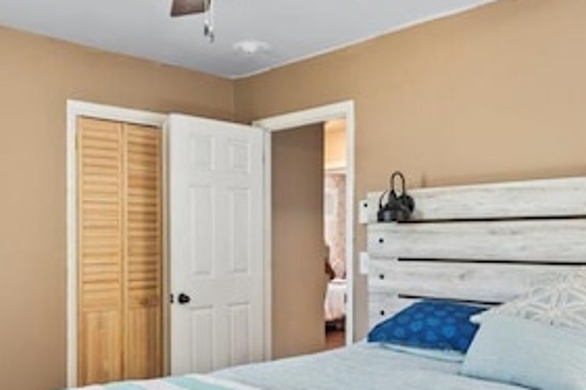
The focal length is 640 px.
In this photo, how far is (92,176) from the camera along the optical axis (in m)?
3.82

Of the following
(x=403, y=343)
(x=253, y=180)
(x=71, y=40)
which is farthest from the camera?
(x=253, y=180)

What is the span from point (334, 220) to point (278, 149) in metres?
4.37

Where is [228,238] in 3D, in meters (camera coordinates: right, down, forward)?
(-0.44, 0.30, 4.21)

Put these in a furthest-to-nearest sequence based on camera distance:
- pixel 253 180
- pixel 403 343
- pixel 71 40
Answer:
1. pixel 253 180
2. pixel 71 40
3. pixel 403 343

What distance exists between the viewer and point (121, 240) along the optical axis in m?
3.96

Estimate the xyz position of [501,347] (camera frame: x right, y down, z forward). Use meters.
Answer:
(0.77, 0.57, 2.43)

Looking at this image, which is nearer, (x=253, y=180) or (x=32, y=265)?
(x=32, y=265)

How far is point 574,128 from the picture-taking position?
3.06m

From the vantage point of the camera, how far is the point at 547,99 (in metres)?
3.15

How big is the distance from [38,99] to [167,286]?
1.33 metres

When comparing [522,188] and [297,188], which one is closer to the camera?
[522,188]

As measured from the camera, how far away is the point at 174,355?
381 cm

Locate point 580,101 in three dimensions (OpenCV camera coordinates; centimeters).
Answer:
(127, -41, 305)

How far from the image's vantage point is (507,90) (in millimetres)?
3286

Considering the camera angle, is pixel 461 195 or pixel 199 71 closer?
pixel 461 195

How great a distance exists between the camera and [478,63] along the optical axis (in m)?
3.39

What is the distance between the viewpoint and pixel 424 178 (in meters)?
3.57

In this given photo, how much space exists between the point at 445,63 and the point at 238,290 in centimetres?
191

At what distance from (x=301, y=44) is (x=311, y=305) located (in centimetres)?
212

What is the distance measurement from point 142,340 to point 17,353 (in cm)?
86

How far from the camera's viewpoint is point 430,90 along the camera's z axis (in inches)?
141

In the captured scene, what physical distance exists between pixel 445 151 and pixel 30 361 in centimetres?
255
